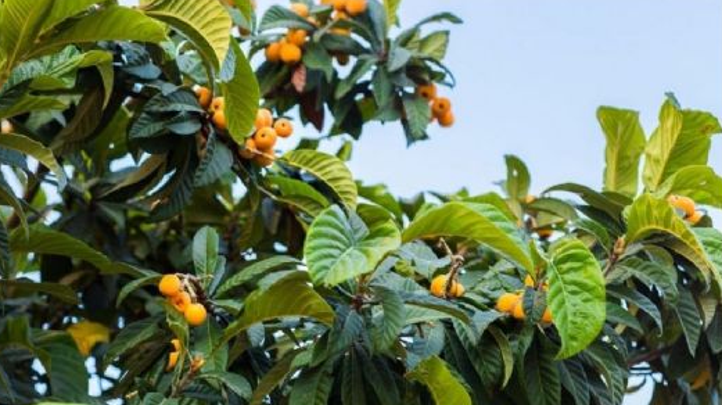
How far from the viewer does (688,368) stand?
2.85 metres

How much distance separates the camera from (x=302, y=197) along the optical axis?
2626 mm

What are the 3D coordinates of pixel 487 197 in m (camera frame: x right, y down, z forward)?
(0.22, -0.01, 2.56)

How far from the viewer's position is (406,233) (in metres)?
1.97

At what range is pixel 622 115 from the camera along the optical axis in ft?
8.82

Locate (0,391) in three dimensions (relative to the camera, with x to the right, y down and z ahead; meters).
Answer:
(-0.61, 0.32, 2.52)

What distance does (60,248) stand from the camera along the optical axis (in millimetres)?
2549

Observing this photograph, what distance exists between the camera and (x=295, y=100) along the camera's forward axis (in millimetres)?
3059

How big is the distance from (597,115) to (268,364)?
0.76 metres

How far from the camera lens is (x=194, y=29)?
7.25ft

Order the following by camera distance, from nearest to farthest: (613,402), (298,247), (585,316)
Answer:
(585,316)
(613,402)
(298,247)

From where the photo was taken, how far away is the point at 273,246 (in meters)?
2.95

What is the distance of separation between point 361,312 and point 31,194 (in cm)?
107

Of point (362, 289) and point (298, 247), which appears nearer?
point (362, 289)

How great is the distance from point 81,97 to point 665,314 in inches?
44.8

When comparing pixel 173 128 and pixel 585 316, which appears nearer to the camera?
pixel 585 316

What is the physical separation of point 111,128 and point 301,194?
0.56 m

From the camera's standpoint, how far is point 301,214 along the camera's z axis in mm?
2711

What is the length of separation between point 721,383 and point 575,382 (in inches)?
24.2

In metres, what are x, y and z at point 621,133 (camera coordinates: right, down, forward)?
(0.47, -0.12, 2.71)

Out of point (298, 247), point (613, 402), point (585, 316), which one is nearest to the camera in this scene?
point (585, 316)

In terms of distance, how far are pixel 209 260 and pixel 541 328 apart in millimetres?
539

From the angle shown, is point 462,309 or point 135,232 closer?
point 462,309
